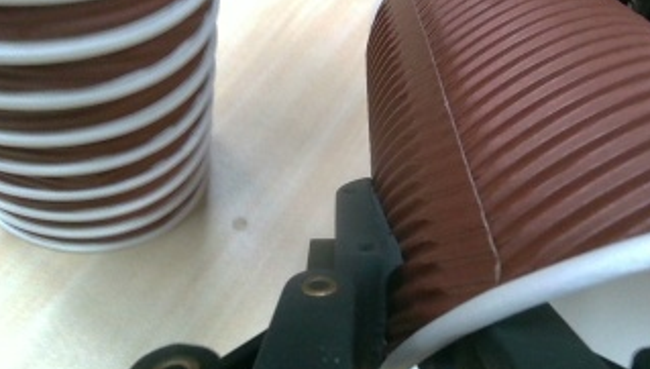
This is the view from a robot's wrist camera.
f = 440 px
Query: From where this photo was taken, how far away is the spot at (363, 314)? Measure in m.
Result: Roughly 0.077m.
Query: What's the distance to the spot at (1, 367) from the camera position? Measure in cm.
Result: About 14.8cm.
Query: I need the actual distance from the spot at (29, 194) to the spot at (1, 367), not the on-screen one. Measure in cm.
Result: The distance is about 6.2cm.
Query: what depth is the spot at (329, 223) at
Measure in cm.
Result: Close to 20.4cm.
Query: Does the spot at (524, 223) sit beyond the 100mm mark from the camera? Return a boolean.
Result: False
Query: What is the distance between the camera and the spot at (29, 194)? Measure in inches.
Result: 5.2in, roughly.
